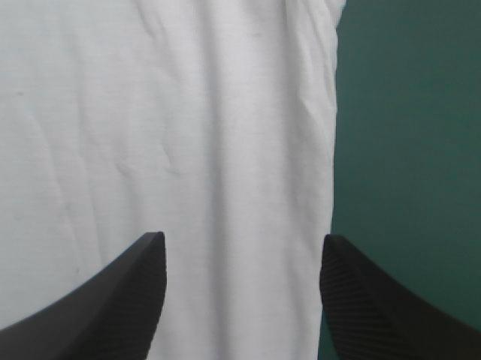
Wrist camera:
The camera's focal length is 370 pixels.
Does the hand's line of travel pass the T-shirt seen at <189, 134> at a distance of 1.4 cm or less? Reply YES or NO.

NO.

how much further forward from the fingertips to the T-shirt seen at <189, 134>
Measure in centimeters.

10.0

